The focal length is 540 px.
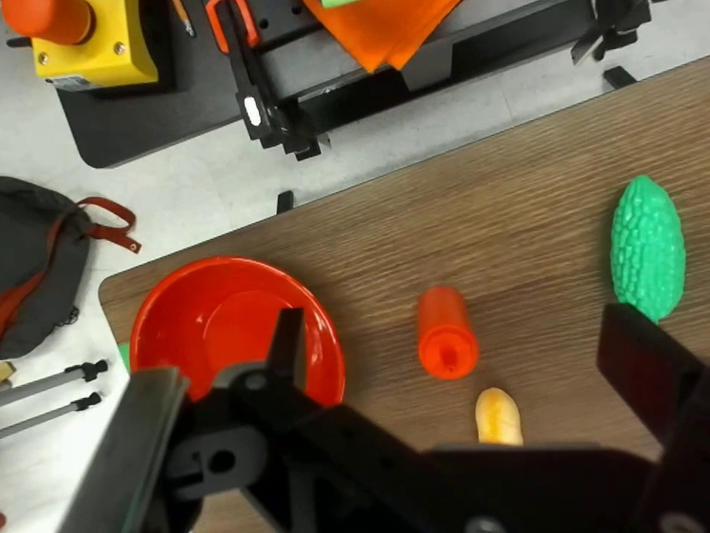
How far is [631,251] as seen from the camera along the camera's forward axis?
0.34 meters

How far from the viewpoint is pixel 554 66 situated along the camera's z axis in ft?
3.31

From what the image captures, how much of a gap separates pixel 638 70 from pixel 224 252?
35.12 inches

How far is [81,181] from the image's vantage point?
3.996 feet

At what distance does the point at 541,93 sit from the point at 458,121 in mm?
158

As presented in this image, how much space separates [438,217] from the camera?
39.9 centimetres

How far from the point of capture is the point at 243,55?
378 millimetres

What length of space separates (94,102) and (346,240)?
0.742 feet

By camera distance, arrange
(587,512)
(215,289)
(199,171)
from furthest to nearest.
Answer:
(199,171)
(215,289)
(587,512)

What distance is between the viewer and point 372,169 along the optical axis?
109.4 cm

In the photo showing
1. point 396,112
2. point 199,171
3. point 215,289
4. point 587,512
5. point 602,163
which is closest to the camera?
point 587,512

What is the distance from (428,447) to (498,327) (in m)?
0.11

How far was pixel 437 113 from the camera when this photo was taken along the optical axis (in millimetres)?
1058

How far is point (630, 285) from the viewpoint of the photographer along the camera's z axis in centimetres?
34.2

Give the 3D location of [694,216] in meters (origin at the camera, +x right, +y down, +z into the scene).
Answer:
(0.230, -0.034, 0.367)

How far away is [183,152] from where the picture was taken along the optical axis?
1.17 metres

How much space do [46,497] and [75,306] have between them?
0.51 metres

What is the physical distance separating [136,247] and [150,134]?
85.7 centimetres

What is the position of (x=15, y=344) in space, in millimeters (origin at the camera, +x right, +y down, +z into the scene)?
(-757, 174, 1216)

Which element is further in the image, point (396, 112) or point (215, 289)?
point (396, 112)

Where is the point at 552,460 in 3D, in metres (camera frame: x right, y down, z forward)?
(0.034, 0.034, 0.094)

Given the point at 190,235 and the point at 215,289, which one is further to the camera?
the point at 190,235

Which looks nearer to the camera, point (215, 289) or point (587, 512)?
point (587, 512)
